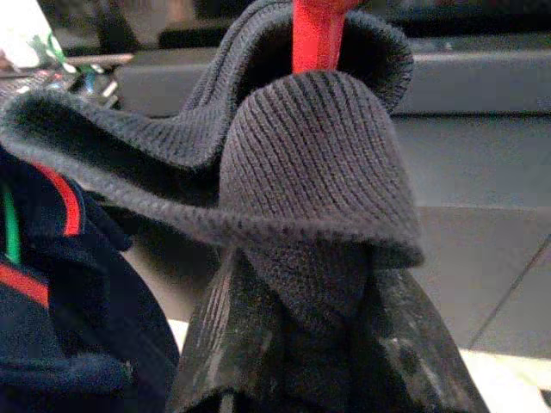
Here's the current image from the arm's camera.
ok so the point at column 306, row 392 and the point at column 479, row 51, which one is further away from the camera in this shot
Format: JSON
Answer: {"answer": "point at column 479, row 51"}
Camera-to-point at column 58, row 68 range? Give it in m. Format: JSON
Answer: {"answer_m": 0.671}
Quick one: depth of the point at column 463, row 185? Give it in m. Format: JSON
Answer: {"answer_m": 0.362}
Which is closer to where the photo was taken from, the point at column 69, row 75 or the point at column 388, row 98? Format: JSON
Answer: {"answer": "point at column 388, row 98"}
How far is it from the point at column 58, row 68 over to the point at column 463, row 185? Give it in m. Format: JSON
Answer: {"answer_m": 0.742}
What is the depth value of the point at column 438, row 188? Give it in m. Format: JSON
Answer: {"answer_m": 0.362}
Estimate the distance that separates the point at column 69, row 75 and the point at column 438, row 188. Give it in m. Format: JSON
Answer: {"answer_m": 0.678}
